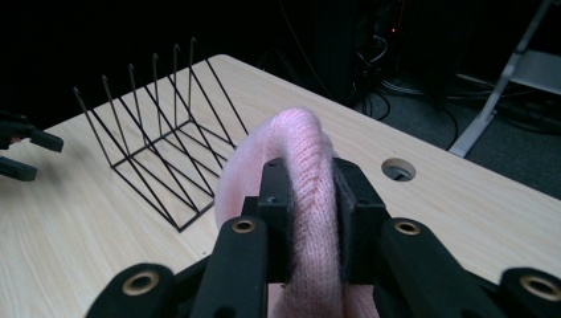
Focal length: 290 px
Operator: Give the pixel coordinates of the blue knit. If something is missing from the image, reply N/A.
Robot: N/A
